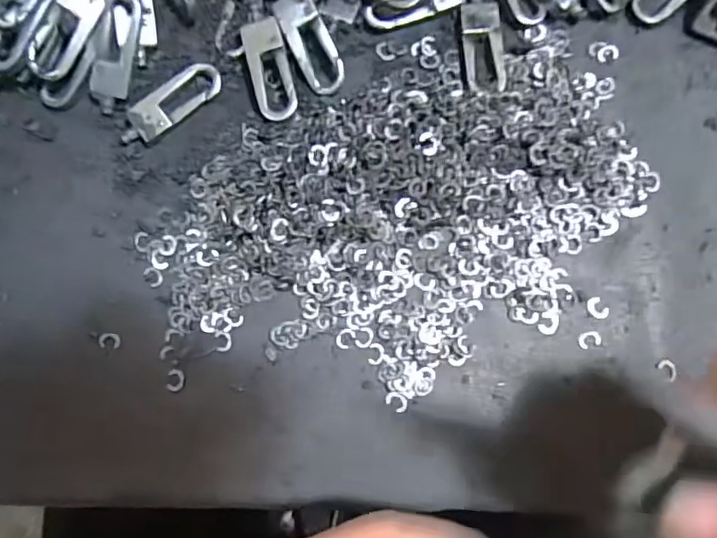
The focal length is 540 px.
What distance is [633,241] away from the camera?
211 millimetres

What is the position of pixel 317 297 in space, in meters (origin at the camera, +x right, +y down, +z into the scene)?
(-0.016, 0.011, 0.200)

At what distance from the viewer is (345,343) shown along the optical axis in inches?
7.86

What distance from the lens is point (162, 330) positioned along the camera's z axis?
196mm

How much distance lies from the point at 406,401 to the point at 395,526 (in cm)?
5.2

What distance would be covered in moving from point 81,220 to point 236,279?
0.065 m

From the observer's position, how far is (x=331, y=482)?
197 millimetres

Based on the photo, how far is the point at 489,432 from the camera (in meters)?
0.199

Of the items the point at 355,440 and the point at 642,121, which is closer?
the point at 355,440

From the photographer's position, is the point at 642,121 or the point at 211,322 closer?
the point at 211,322

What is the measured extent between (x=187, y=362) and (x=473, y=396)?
0.106m

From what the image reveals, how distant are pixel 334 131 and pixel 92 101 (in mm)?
98

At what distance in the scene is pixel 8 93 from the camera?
206mm

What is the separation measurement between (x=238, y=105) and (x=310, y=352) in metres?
0.100

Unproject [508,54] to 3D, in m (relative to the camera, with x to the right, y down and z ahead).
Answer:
(0.058, -0.084, 0.220)

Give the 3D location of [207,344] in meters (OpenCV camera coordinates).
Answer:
(-0.056, 0.028, 0.196)

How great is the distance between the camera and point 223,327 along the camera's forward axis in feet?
0.648

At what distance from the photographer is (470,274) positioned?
204mm

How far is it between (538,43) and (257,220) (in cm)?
13.1

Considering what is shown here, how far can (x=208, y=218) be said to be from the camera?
0.665ft
